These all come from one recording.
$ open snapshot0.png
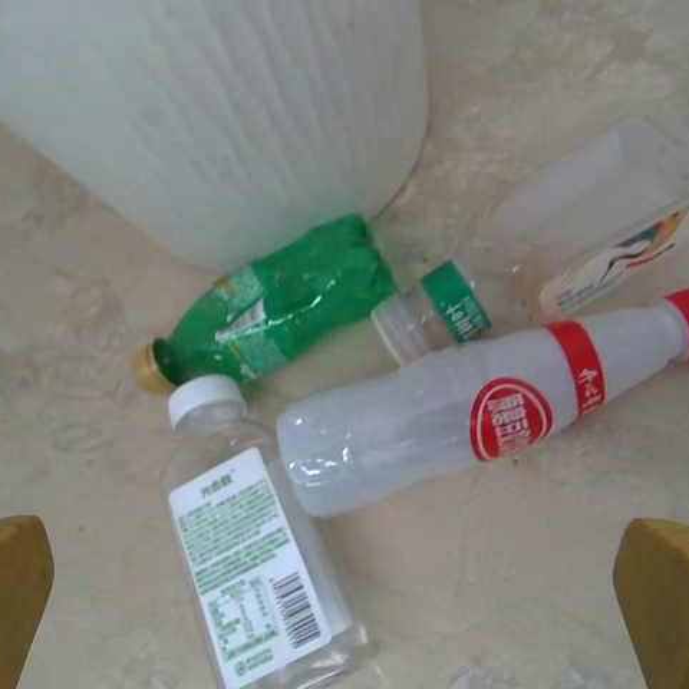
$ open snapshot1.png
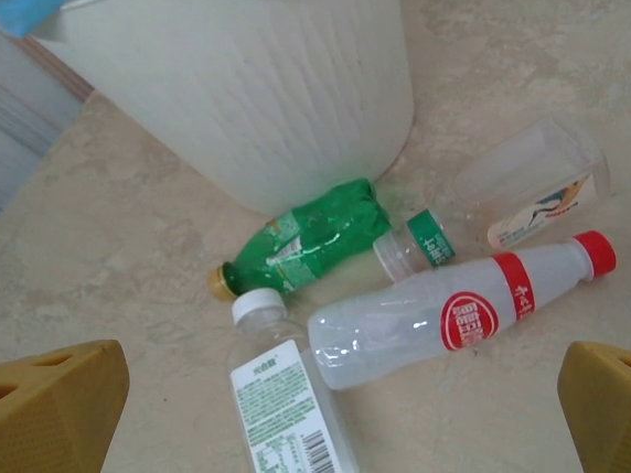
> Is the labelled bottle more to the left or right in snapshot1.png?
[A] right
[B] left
[A]
